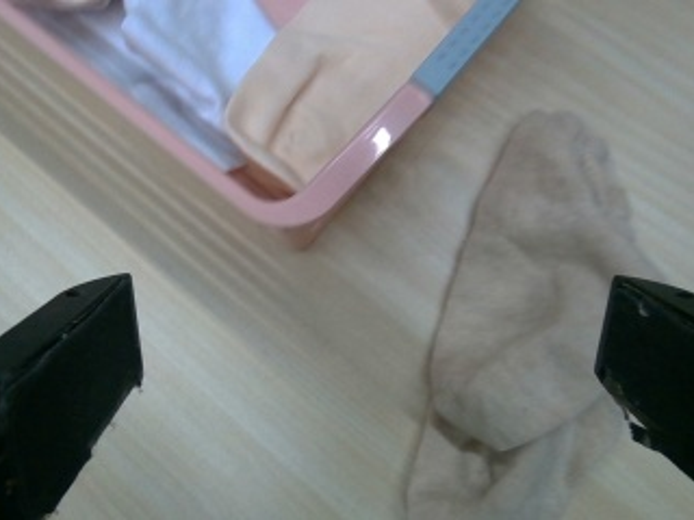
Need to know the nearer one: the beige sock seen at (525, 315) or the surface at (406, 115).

the surface at (406, 115)

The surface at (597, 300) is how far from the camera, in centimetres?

21.9 centimetres

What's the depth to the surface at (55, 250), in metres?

0.219 metres

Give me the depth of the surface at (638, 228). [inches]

8.9 inches

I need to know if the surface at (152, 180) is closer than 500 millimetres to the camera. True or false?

true

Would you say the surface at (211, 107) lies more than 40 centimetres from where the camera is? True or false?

false

